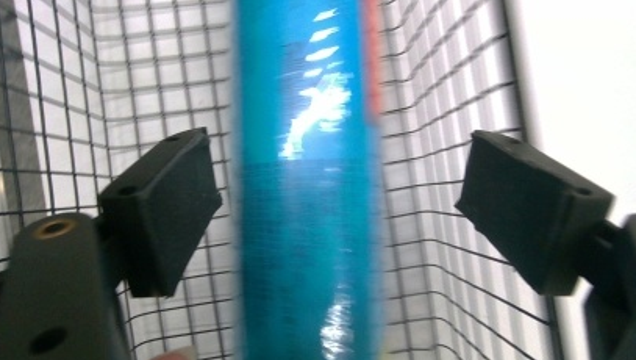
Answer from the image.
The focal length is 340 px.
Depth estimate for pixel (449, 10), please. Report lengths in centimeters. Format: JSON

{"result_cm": 19.7}

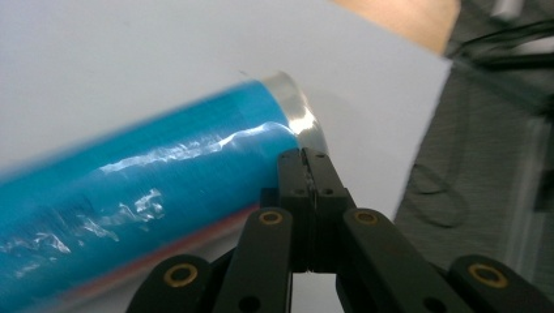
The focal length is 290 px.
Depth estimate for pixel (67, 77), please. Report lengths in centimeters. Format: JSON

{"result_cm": 15.9}

